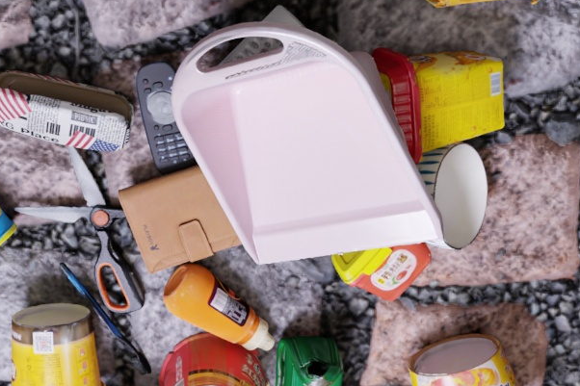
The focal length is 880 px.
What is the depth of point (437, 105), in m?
0.876
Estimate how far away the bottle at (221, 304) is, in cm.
105.0
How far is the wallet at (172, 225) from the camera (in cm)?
100.4
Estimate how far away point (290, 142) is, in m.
0.804
